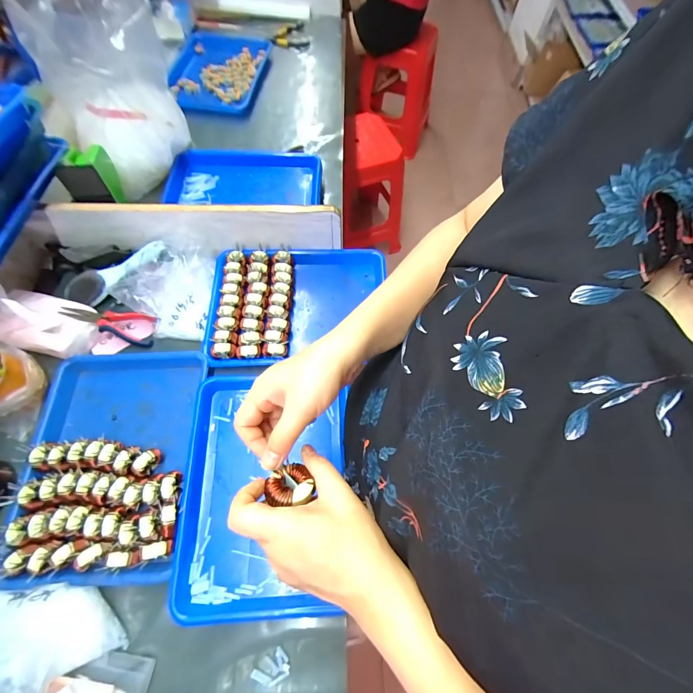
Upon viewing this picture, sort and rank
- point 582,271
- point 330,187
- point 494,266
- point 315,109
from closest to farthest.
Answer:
point 582,271, point 494,266, point 330,187, point 315,109

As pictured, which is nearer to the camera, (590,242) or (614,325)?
(614,325)

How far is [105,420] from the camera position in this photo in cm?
55.6

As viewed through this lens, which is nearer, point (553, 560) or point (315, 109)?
point (553, 560)

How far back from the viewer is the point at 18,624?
15.75 inches

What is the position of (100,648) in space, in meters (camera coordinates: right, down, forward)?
(-0.299, 0.368, 0.413)

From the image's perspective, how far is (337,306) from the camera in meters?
0.661

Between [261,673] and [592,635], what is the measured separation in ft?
1.540

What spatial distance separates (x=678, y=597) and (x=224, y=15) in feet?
5.062

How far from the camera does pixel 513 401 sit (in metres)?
0.177

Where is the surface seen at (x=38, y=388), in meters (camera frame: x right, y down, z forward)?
(-0.498, 0.068, 0.549)

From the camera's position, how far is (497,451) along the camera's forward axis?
6.96 inches

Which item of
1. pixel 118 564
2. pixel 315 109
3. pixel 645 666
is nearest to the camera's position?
pixel 645 666

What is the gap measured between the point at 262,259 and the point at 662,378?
628 millimetres

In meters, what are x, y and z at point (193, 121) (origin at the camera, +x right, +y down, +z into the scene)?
(-0.398, -0.587, 0.886)

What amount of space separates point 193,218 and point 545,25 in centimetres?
205.4

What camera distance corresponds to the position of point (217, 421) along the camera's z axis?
55.0cm

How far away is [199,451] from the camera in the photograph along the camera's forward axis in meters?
0.530

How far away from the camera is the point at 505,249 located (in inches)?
7.92

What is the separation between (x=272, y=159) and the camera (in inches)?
30.71

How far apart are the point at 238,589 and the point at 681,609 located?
0.498 metres

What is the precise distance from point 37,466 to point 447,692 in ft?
1.907
